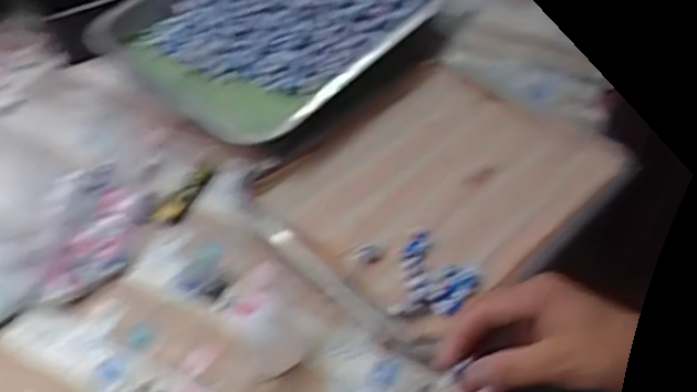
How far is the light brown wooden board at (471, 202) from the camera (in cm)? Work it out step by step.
Edges: (561, 117), (377, 306)
Real size ≈ 25.0 cm
Size in the image = √((561 - 377)² + (306 - 117)²) = 264 px
Focal length ≈ 710 px
Distance = focal length · real size / size in the image = 710 · 25.0 / 264 = 67.2 cm
